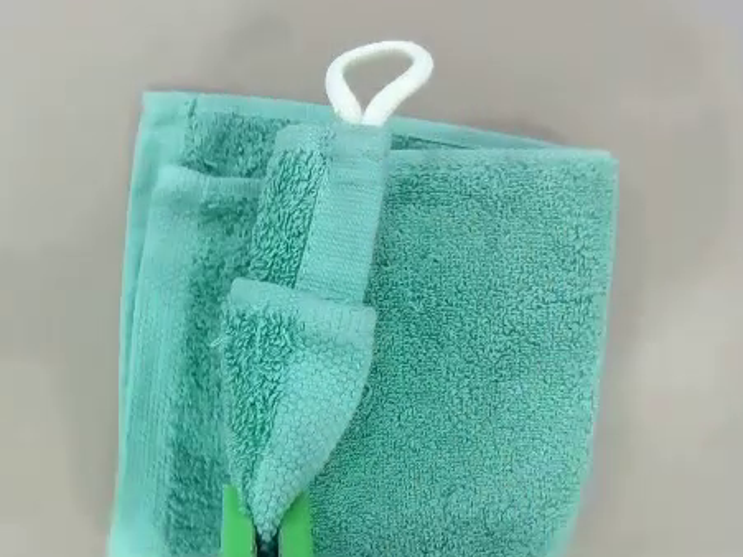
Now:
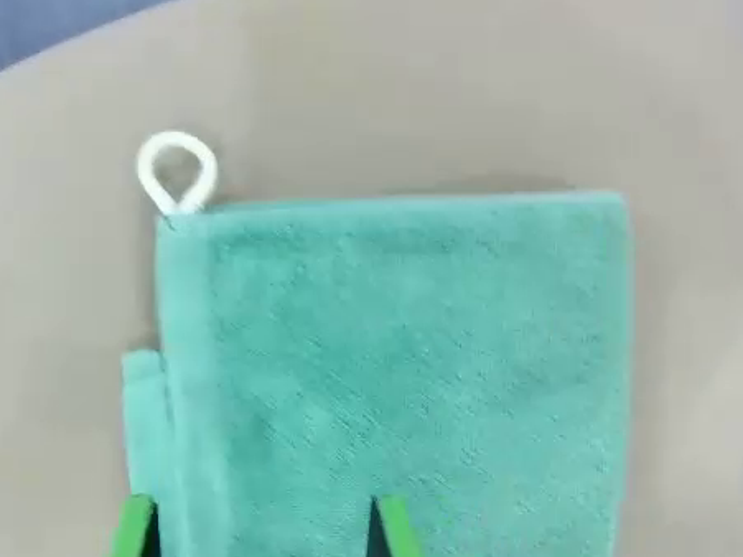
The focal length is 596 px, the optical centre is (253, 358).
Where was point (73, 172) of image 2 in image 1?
[48, 44]
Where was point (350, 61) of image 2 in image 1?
out of view
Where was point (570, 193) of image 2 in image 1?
[567, 147]
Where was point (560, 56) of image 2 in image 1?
[579, 12]
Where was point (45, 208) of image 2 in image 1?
[12, 79]
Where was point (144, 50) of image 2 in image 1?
out of view
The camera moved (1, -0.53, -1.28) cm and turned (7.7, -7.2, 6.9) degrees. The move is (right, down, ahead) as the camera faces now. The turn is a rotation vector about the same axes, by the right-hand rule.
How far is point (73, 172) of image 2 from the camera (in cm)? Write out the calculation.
Match in image 1: (48, 44)
Lens distortion: too large to triangulate
Depth ≈ 21.7 cm
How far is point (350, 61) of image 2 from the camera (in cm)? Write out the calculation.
Match in image 1: out of view, so can't triangulate
Depth ≈ 19.2 cm
